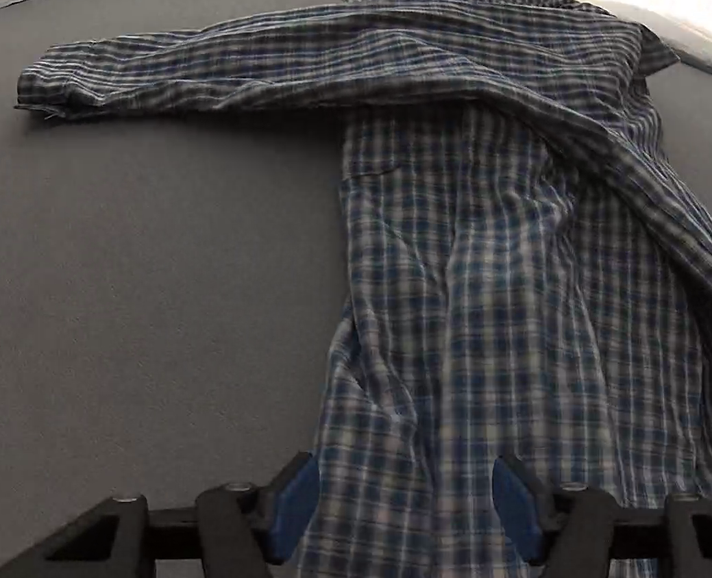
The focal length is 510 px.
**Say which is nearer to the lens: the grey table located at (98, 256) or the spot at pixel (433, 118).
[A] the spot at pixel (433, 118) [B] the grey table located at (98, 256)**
[B] the grey table located at (98, 256)

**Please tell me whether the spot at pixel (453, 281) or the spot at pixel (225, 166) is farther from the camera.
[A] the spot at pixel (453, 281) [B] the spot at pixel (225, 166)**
[B] the spot at pixel (225, 166)

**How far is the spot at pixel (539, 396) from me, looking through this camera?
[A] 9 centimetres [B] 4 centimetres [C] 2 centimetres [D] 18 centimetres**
[D] 18 centimetres

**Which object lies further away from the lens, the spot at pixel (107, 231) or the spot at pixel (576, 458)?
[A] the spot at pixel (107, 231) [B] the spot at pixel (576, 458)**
[A] the spot at pixel (107, 231)

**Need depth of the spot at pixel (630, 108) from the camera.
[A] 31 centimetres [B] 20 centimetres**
[A] 31 centimetres

